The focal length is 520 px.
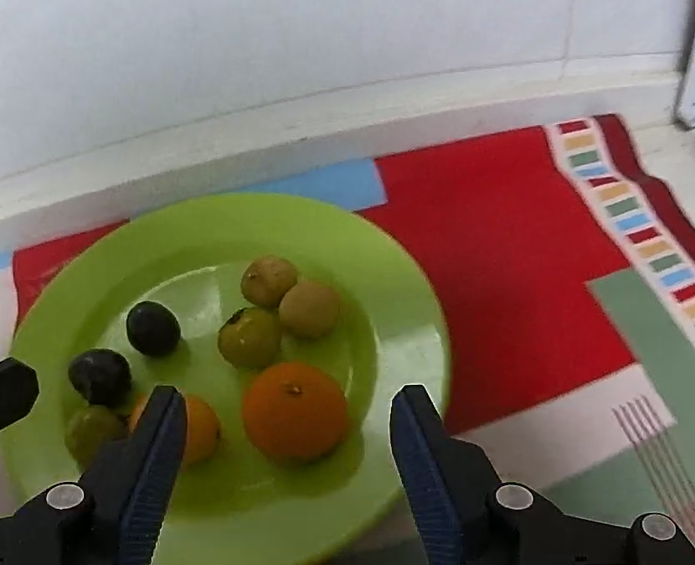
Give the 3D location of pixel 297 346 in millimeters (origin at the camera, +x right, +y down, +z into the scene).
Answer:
(-23, 31, 244)

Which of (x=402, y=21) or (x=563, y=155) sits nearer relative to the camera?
(x=402, y=21)

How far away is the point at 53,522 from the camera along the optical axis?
64 mm

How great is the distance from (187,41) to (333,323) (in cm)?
17.1

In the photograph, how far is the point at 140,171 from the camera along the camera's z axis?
28.7cm

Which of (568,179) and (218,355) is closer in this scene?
(218,355)

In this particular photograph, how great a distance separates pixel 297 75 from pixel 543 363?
0.208 metres

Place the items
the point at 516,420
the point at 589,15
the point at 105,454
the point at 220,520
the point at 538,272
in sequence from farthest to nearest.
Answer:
the point at 589,15, the point at 538,272, the point at 516,420, the point at 220,520, the point at 105,454

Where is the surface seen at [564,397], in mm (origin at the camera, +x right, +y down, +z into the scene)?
(102, 54, 222)

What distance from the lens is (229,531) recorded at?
178mm

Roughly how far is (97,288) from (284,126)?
5.74 inches

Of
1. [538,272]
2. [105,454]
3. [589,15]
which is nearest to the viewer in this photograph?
[105,454]

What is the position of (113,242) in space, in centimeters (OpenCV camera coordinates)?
(-13.7, -2.3, 28.1)

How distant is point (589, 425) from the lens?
21.1cm

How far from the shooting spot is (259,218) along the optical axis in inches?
11.37

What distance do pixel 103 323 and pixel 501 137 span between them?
10.80 inches

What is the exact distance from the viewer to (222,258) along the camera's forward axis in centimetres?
28.0

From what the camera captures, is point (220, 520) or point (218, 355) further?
point (218, 355)

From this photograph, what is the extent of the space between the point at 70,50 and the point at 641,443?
13.74 inches

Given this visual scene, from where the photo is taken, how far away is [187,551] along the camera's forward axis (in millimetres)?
171

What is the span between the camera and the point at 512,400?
22.4 cm

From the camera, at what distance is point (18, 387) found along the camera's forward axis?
0.372ft

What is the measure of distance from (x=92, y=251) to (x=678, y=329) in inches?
13.22
